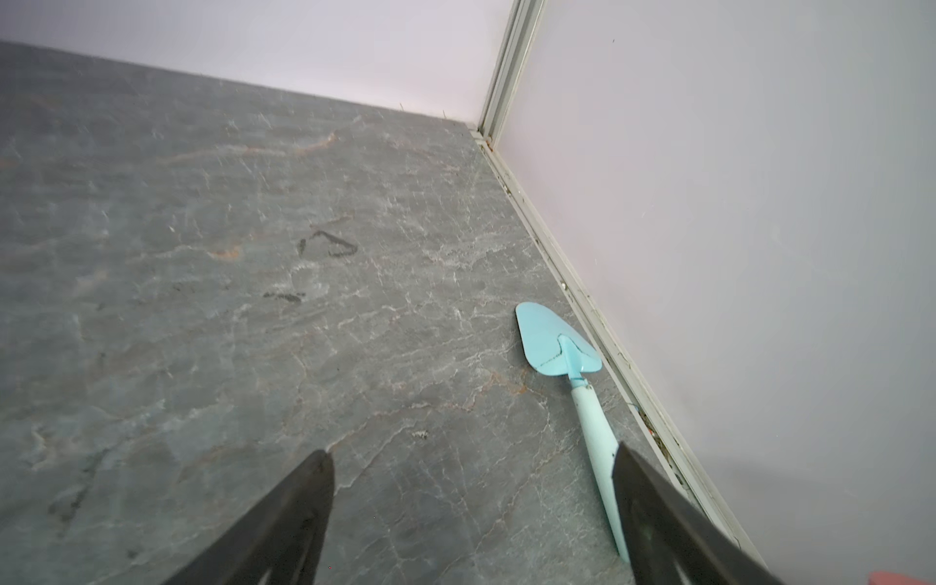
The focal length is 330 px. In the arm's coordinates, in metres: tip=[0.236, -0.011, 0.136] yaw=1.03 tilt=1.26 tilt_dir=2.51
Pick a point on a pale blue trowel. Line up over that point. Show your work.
Pale blue trowel: at (560, 354)
Where the gripper would land: (407, 547)
Offset right in the picture ≈ 0.105 m
Offset up in the picture ≈ 0.117 m
Picture right, in the arm's axes = (cos(yaw), sin(yaw)) = (cos(1.03), sin(1.03)) = (0.515, 0.857)
Picture up, in the arm's axes = (-sin(yaw), cos(yaw)) = (-0.857, 0.515)
Move = offset right · picture right + offset up · picture up = 0.105 · (0.515, 0.857) + 0.117 · (-0.857, 0.515) = (-0.046, 0.150) m
Goal = tip + move = (0.236, -0.011) + (-0.046, 0.150) = (0.190, 0.139) m
Distance to move = √((-0.046)² + 0.150²) = 0.157 m
Lined up before moving (within 0.02 m)? 0.157 ≥ 0.02, so no
